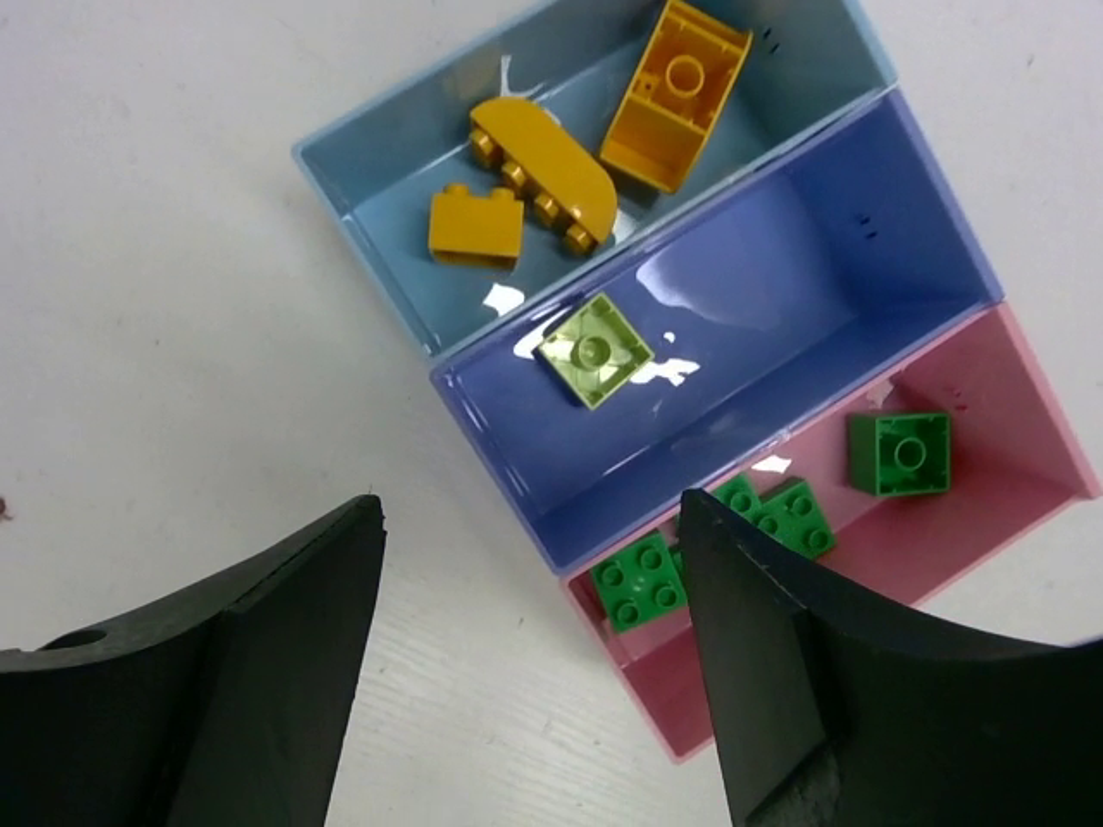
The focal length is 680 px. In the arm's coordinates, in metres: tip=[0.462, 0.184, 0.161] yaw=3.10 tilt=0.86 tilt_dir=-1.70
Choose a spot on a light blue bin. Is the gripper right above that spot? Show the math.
Light blue bin: pixel (381, 162)
Where the gripper would land: (511, 462)
Offset right in the image ≈ -0.044 m
Offset up in the image ≈ 0.106 m
Image right, in the arm's axes = (cos(yaw), sin(yaw)) = (cos(3.10), sin(3.10)) = (-0.999, 0.042)
Image up, in the arm's axes = (-sin(yaw), cos(yaw)) = (-0.042, -0.999)
Move = offset right × image right + offset up × image up = -0.044 × (-0.999, 0.042) + 0.106 × (-0.042, -0.999) = (0.040, -0.108) m
Target = tip + move = (0.462, 0.184) + (0.040, -0.108) = (0.502, 0.076) m
Length of the move = √(0.040² + (-0.108)²) = 0.115 m
Lined up (within 0.02 m)? 0.115 ≥ 0.02, so no
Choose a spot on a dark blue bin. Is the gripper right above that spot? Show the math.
Dark blue bin: pixel (814, 274)
Where the gripper would land: (511, 462)
Offset right in the image ≈ 0.125 m
Offset up in the image ≈ 0.074 m
Image right, in the arm's axes = (cos(yaw), sin(yaw)) = (cos(3.10), sin(3.10)) = (-0.999, 0.042)
Image up, in the arm's axes = (-sin(yaw), cos(yaw)) = (-0.042, -0.999)
Move = offset right × image right + offset up × image up = 0.125 × (-0.999, 0.042) + 0.074 × (-0.042, -0.999) = (-0.128, -0.069) m
Target = tip + move = (0.462, 0.184) + (-0.128, -0.069) = (0.334, 0.115) m
Length of the move = √((-0.128)² + (-0.069)²) = 0.145 m
Lined up (within 0.02 m)? 0.145 ≥ 0.02, so no
